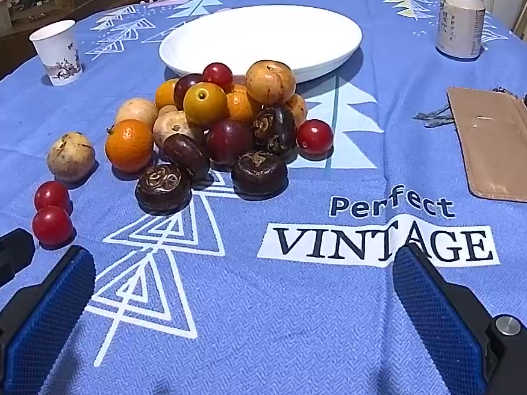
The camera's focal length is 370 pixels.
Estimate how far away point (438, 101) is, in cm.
35.4
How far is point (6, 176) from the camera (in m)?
0.334
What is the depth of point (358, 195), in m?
0.267
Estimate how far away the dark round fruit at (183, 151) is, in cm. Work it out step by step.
Actual size ≈ 4.3 cm
Edges: (166, 138), (208, 171)
Size in pixels = √((208 − 166)² + (171 − 138)²) = 53 px
Distance from the camera = focal length × actual size / size in pixels = 370 × 4.3 / 53 = 30.0 cm
